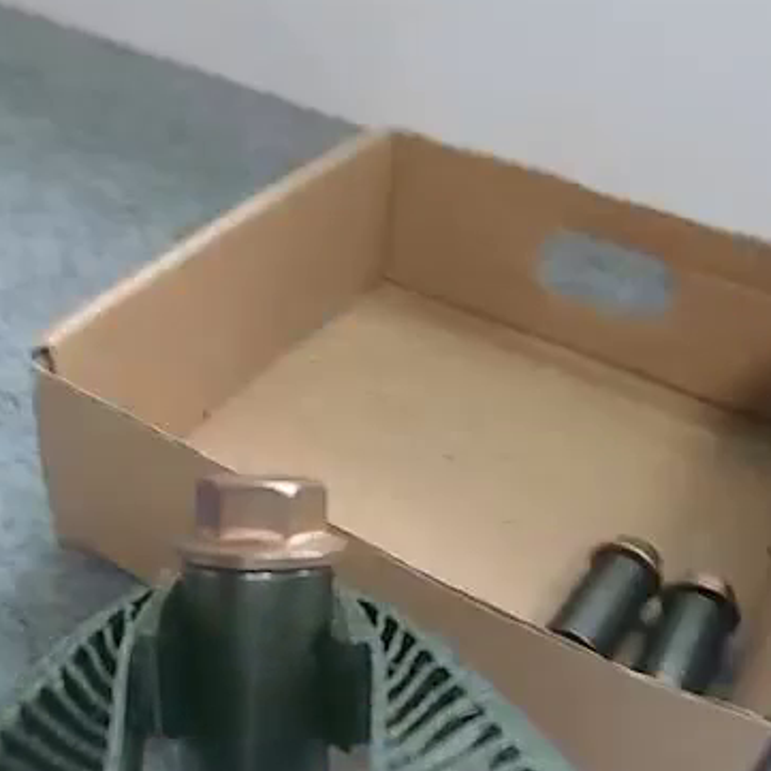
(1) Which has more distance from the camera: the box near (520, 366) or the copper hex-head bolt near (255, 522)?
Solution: the box
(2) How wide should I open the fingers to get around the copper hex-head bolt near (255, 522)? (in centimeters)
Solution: 1.1cm
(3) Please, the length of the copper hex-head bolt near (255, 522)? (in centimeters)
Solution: 1.6cm
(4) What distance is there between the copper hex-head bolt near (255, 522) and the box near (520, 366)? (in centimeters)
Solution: 24.9cm
